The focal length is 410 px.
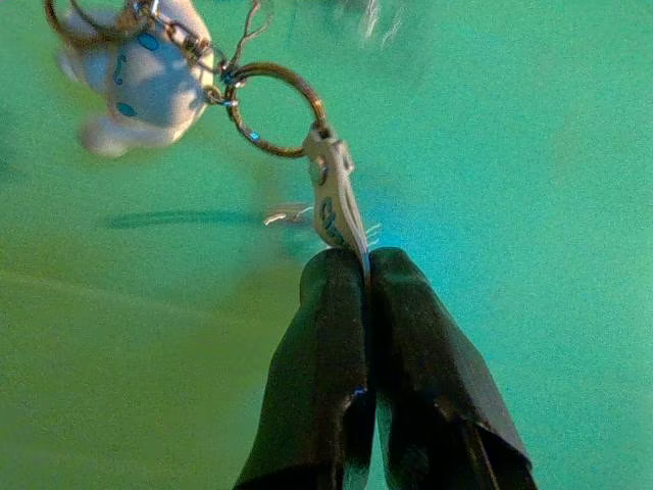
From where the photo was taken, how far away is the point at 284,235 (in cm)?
11.4

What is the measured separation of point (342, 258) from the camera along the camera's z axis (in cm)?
9.0

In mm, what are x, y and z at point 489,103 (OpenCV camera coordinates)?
(51, -43, 129)

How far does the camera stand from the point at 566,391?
0.115m

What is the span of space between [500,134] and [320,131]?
0.063 meters

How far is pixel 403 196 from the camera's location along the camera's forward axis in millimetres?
121

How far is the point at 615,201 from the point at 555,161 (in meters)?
0.023

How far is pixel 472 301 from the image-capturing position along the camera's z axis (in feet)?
0.386

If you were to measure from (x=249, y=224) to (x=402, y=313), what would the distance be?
0.058 meters

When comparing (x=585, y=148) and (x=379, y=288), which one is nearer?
(x=379, y=288)

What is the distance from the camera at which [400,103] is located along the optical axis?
0.125 meters

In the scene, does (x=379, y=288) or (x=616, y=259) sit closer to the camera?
(x=379, y=288)

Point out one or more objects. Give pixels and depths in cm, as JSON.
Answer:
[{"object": "metal keys", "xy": [333, 199], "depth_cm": 9.6}]

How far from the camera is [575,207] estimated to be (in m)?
0.126

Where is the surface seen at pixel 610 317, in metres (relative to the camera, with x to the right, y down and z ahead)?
(0.084, 0.023, 0.121)

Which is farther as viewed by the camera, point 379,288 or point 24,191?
point 24,191

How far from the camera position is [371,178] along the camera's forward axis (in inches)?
4.74

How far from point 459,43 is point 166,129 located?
0.304 feet
